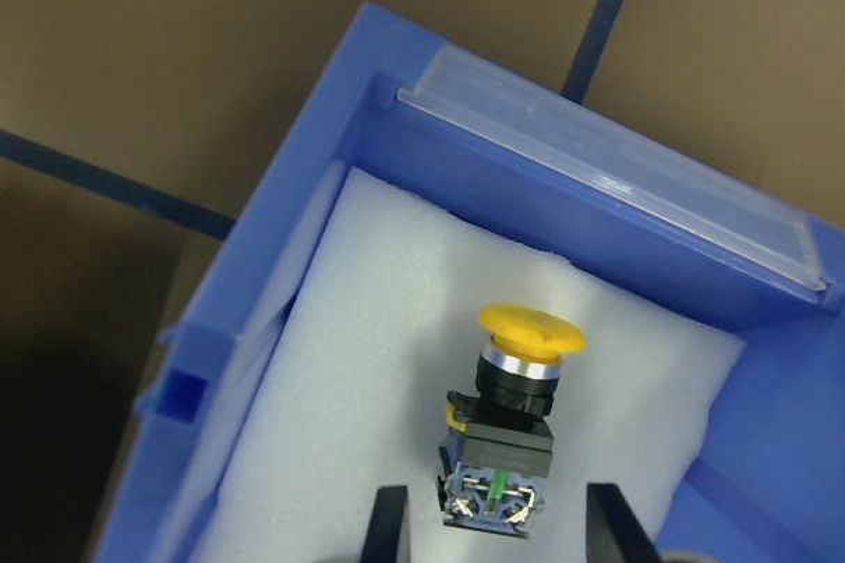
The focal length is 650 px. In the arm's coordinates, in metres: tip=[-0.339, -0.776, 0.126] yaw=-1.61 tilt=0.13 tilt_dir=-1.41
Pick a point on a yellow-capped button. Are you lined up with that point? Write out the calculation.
Yellow-capped button: pixel (527, 333)
Where the gripper would land: (463, 447)
Offset right in the image ≈ 0.022 m
Offset up in the image ≈ 0.038 m
Image right, in the arm's axes = (cos(yaw), sin(yaw)) = (cos(-1.61), sin(-1.61)) = (-0.039, -0.999)
Image up, in the arm's axes = (-sin(yaw), cos(yaw)) = (0.999, -0.039)
Move = offset right × image right + offset up × image up = 0.022 × (-0.039, -0.999) + 0.038 × (0.999, -0.039) = (0.037, -0.023) m
Goal = tip + move = (-0.339, -0.776) + (0.037, -0.023) = (-0.302, -0.799) m
Distance to move = √(0.037² + (-0.023)²) = 0.044 m
Lined up (within 0.02 m)? 0.044 ≥ 0.02, so no
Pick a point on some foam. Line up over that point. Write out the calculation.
Foam: pixel (382, 333)
Where the gripper would land: (463, 447)
Offset right in the image ≈ -0.025 m
Offset up in the image ≈ 0.034 m
Image right, in the arm's axes = (cos(yaw), sin(yaw)) = (cos(-1.61), sin(-1.61)) = (-0.039, -0.999)
Image up, in the arm's axes = (-sin(yaw), cos(yaw)) = (0.999, -0.039)
Move = offset right × image right + offset up × image up = -0.025 × (-0.039, -0.999) + 0.034 × (0.999, -0.039) = (0.035, 0.024) m
Goal = tip + move = (-0.339, -0.776) + (0.035, 0.024) = (-0.304, -0.752) m
Distance to move = √(0.035² + 0.024²) = 0.042 m
Lined up already (within 0.02 m)? 0.042 ≥ 0.02, so no
